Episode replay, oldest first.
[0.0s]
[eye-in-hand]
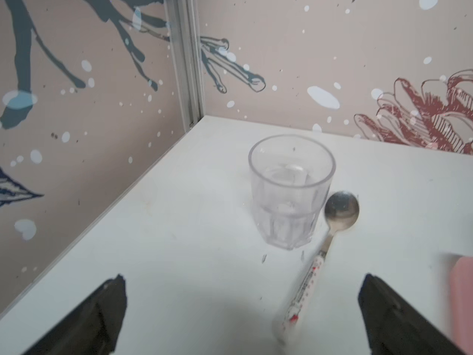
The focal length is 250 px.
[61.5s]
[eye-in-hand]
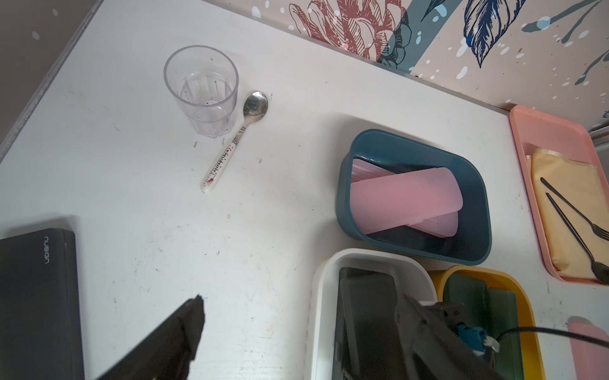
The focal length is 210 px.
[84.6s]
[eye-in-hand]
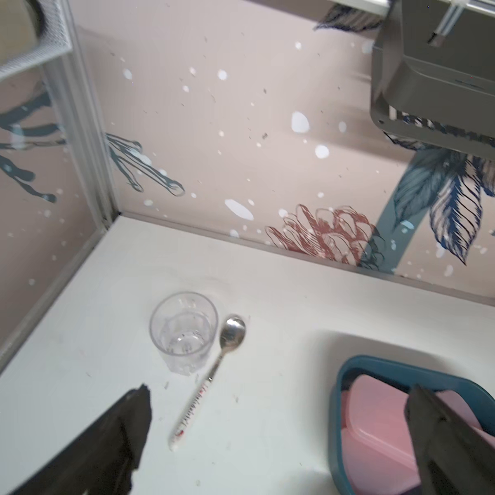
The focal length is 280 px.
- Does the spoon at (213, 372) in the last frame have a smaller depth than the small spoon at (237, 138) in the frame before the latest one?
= No
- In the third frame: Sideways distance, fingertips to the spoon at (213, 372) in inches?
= left by 3.8
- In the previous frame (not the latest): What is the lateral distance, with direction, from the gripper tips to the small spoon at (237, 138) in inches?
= left by 3.9
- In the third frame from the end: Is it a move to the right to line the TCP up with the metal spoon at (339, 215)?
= Yes
